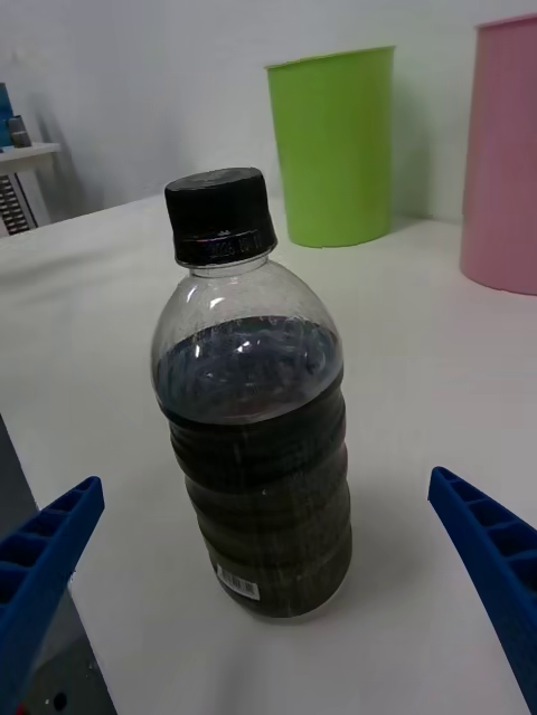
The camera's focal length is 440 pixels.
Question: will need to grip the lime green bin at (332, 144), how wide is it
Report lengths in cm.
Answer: Best guess: 14.4 cm.

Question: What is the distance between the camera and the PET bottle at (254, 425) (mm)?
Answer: Maybe 132 mm.

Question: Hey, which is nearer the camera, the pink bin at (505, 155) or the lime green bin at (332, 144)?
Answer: The pink bin is the nearer one.

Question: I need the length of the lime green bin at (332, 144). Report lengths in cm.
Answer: Roughly 22.1 cm.

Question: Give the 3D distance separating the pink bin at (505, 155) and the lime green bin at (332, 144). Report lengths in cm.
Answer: I get 21.3 cm.

